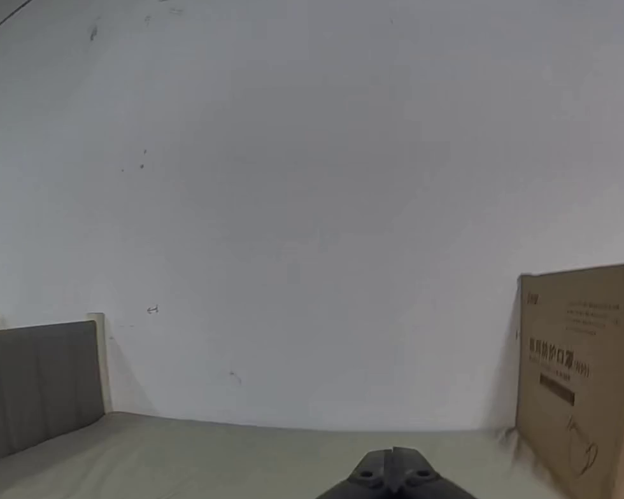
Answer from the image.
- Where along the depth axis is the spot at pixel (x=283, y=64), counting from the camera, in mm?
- Roughly 1263 millimeters.
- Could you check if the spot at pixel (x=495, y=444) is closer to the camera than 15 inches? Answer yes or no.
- No.
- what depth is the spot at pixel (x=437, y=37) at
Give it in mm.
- Roughly 1153 millimeters.
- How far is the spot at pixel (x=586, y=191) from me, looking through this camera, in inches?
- Roughly 38.0 inches.
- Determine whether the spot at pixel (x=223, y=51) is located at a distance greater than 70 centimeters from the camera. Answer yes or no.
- Yes.
